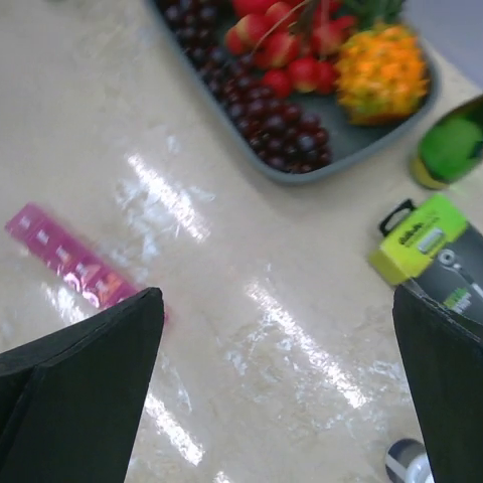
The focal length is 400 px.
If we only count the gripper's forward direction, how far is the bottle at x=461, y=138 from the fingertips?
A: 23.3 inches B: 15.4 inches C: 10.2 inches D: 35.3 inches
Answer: C
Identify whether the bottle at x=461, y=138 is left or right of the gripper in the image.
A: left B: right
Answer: B
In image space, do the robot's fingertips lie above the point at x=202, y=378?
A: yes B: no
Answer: A
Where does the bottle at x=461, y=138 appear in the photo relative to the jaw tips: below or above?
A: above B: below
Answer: A
